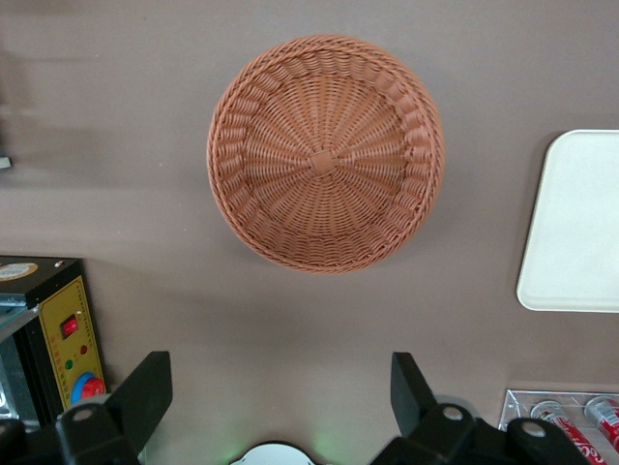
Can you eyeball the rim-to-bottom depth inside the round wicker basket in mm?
43 mm
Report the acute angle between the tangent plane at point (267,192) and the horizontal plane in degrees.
3 deg
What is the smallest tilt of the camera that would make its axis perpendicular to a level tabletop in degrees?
19 deg
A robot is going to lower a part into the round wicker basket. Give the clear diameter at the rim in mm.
275 mm
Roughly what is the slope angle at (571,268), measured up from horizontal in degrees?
0 deg
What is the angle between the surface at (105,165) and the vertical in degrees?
90 deg
